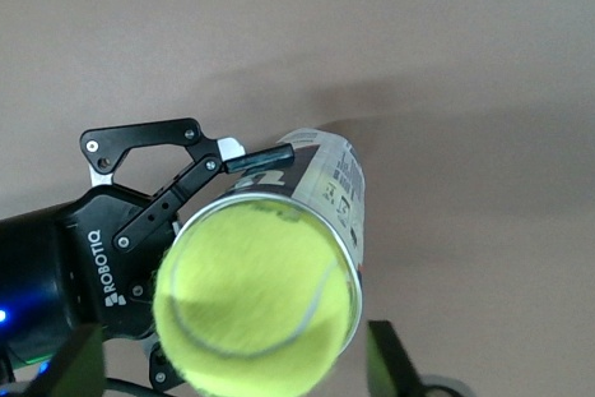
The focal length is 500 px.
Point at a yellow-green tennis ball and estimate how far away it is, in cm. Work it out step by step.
Position in the image: (252, 305)
Endpoints: (161, 340), (347, 270)
Size in the image = sqrt((347 - 161)^2 + (340 - 270)^2) = 199 px
True size: about 6.5 cm
Depth = focal length * true size / size in the image = 500 * 6.5 / 199 = 16.3 cm
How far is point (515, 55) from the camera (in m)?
0.330
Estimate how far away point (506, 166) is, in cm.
34.8
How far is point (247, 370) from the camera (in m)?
0.150
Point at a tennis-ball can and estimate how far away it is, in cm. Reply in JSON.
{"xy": [320, 185], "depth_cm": 22.0}
